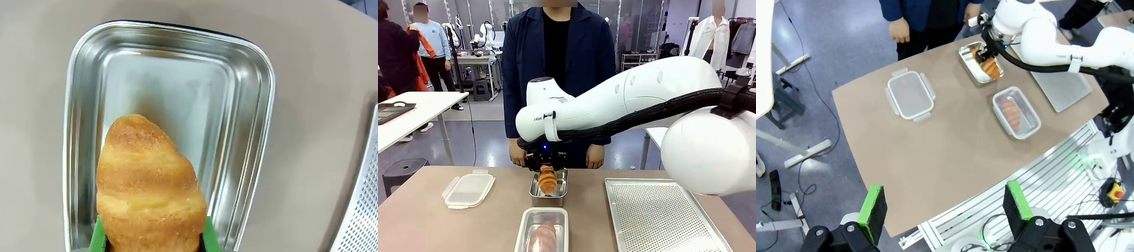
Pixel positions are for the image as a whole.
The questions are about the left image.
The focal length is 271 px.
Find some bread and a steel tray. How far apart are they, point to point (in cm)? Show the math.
Bread: at (150, 204), depth ~ 11.1 cm
Steel tray: at (172, 91), depth ~ 20.6 cm
Gap in the image plane ~ 6.9 cm
Depth gap = 20.6 - 11.1 = 9.5 cm
Total distance = sqrt(gap in the image plane**2 + depth gap**2) = sqrt(6.9**2 + 9.5**2) = 11.7 cm
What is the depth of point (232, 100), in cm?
20.5
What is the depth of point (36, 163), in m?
0.222
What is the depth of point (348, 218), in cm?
25.1
